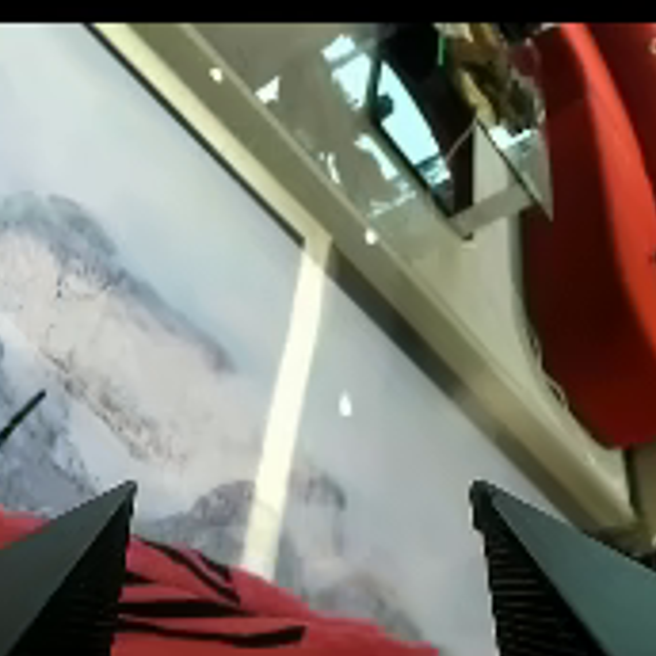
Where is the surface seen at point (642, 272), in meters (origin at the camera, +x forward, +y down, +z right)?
(3.315, -0.195, 1.114)

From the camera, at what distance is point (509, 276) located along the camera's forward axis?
3256 millimetres

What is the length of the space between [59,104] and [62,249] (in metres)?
0.12

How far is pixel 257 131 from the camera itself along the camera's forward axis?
0.85 m

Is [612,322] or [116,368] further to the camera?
[612,322]

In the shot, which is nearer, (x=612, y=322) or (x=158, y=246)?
(x=158, y=246)

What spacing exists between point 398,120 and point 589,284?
86.3 cm

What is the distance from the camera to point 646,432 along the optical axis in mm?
3290

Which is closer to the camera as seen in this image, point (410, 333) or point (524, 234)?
point (410, 333)

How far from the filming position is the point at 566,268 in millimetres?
3297

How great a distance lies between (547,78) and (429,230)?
1.55 m

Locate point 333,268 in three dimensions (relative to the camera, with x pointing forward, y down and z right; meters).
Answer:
(0.887, -0.057, 0.005)

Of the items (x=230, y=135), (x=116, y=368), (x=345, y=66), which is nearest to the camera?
(x=116, y=368)

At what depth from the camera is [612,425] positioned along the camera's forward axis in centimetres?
326.1

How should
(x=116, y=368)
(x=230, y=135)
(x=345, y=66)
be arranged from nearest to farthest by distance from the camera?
(x=116, y=368) < (x=230, y=135) < (x=345, y=66)

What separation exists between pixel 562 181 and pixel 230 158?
118.46 inches

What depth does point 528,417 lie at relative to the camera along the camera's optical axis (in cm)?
111.2

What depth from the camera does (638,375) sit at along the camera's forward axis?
10.234 ft

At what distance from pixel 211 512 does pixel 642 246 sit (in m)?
3.15

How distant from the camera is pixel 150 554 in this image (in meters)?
0.54

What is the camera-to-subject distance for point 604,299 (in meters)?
3.11

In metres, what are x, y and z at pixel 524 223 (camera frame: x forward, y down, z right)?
(3.596, -0.405, 0.757)

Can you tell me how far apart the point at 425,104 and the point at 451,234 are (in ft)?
1.87
